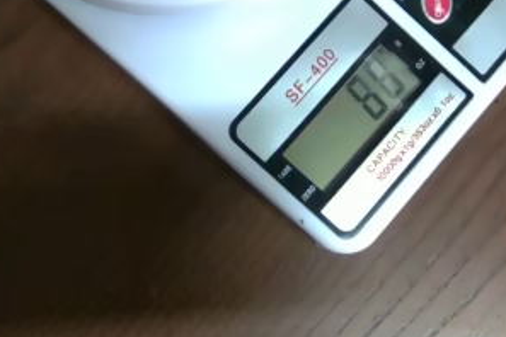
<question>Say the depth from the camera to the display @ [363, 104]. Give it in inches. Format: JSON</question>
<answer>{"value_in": 7}</answer>
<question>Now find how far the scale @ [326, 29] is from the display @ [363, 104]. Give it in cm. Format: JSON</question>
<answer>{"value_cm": 3}</answer>
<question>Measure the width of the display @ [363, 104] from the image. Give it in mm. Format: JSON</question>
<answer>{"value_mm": 18}</answer>
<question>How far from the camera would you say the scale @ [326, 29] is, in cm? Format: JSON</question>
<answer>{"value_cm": 19}</answer>
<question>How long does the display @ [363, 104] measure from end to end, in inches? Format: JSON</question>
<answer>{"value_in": 2}</answer>
